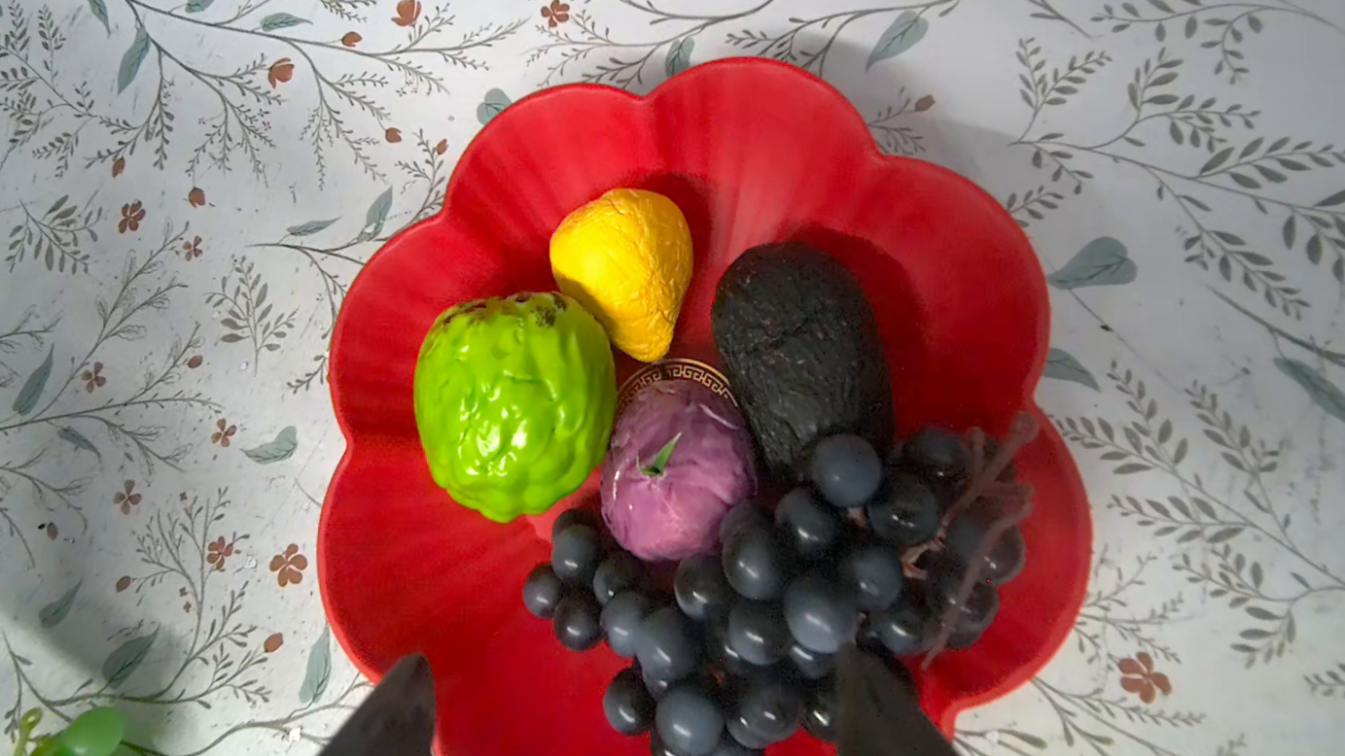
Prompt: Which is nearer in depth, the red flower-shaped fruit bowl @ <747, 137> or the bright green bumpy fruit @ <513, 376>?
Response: the bright green bumpy fruit

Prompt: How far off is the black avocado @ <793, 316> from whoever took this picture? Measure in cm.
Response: 21.2 cm

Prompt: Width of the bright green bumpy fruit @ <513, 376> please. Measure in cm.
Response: 6.7 cm

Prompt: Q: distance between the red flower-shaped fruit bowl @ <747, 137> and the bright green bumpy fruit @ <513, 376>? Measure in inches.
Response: 4.8 in

